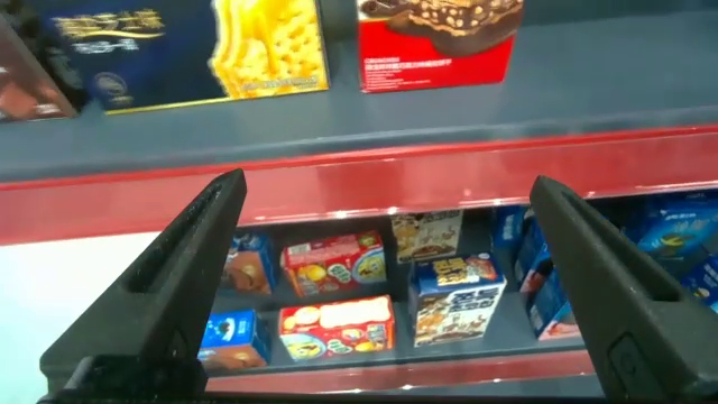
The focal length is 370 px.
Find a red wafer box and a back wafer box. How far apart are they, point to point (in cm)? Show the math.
Red wafer box: pixel (434, 43), depth ~ 22.5 cm
Back wafer box: pixel (168, 54), depth ~ 22.8 cm
Gap in the image plane ~ 16.5 cm
Depth gap = 22.8 - 22.5 = 0.3 cm
Total distance = sqrt(gap in the image plane**2 + depth gap**2) = sqrt(16.5**2 + 0.3**2) = 16.5 cm
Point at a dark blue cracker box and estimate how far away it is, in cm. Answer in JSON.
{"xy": [236, 341], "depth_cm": 45.1}
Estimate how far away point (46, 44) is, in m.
0.229
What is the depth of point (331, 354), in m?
0.499
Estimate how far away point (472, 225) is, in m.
0.608
